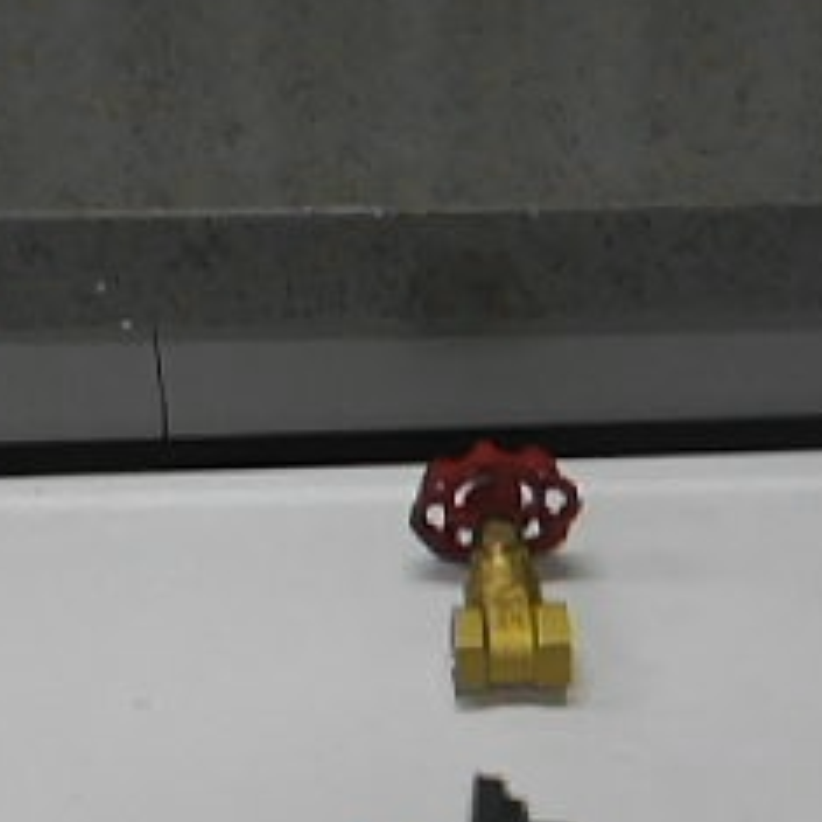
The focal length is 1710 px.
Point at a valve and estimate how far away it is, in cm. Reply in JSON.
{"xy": [498, 505], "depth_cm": 51.8}
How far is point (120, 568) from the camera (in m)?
0.542
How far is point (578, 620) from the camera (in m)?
0.521
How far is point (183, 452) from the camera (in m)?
0.595
